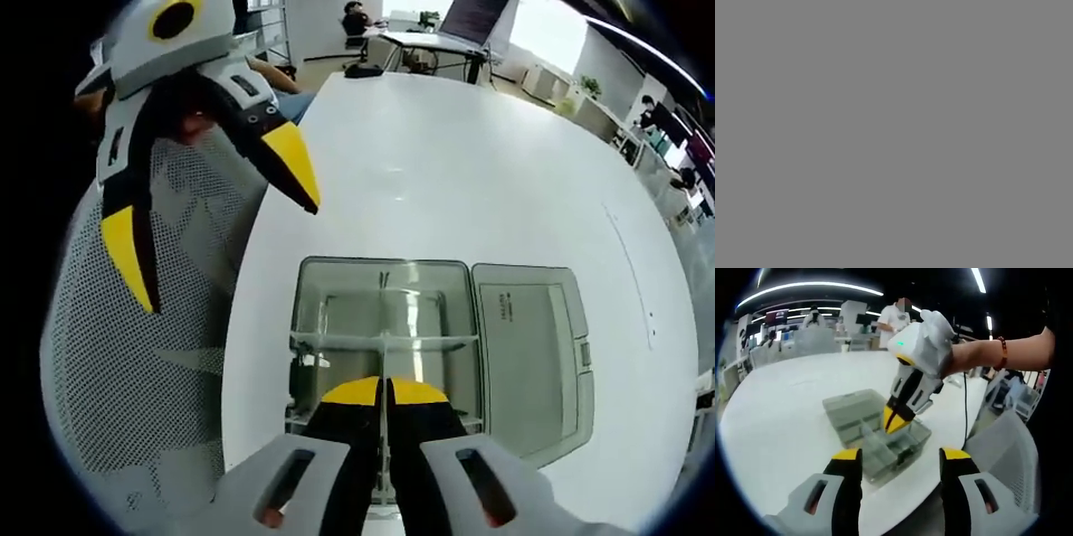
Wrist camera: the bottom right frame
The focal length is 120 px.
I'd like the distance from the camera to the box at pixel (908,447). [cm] 19.8 cm
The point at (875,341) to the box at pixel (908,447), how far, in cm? 427.6 cm
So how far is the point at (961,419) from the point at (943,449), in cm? 34.4 cm
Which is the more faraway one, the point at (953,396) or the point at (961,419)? The point at (953,396)
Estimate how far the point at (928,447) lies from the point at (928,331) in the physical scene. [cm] 24.8 cm
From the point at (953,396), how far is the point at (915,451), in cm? 42.2 cm
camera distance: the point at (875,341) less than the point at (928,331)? No
